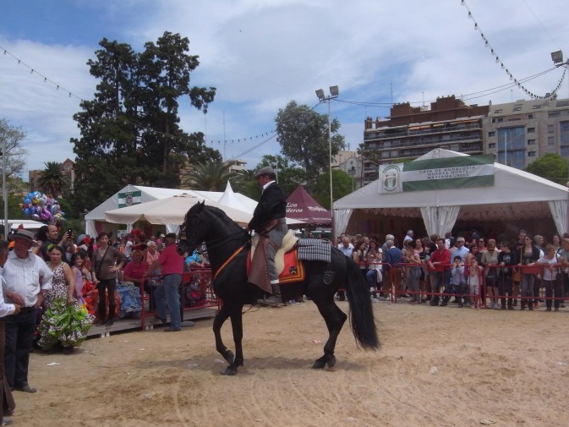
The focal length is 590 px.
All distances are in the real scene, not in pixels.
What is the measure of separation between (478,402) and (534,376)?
132cm

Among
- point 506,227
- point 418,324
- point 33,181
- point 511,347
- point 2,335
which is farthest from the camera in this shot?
point 33,181

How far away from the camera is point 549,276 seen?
13.1m

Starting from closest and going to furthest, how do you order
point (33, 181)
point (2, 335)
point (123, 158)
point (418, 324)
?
point (2, 335), point (418, 324), point (123, 158), point (33, 181)

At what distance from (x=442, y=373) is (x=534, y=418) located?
178cm

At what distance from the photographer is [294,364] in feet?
27.1

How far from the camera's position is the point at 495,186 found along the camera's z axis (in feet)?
68.0

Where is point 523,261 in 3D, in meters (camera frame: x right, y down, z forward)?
(5.61, 1.13, 13.63)

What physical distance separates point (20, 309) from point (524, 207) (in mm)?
21754

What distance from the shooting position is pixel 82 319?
9.30m

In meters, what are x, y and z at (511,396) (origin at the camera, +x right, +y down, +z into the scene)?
(2.51, 2.03, 6.33)

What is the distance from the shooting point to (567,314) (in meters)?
12.1

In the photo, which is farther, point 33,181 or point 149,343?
point 33,181

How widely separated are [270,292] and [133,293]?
196 inches

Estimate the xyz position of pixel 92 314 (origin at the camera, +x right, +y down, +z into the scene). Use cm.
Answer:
(-353, 187, 1080)

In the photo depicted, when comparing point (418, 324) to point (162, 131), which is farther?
point (162, 131)

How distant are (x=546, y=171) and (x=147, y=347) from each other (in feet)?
218

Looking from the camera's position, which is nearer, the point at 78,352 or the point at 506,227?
the point at 78,352

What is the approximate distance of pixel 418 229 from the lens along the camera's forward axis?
3010cm

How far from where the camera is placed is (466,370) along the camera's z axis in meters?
7.44

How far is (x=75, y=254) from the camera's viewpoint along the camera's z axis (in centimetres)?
1170

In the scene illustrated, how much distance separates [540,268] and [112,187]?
114ft

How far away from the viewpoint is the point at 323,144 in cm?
6828
